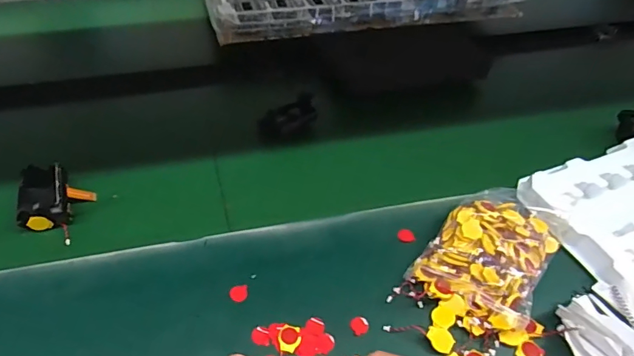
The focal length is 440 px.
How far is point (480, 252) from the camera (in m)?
0.426
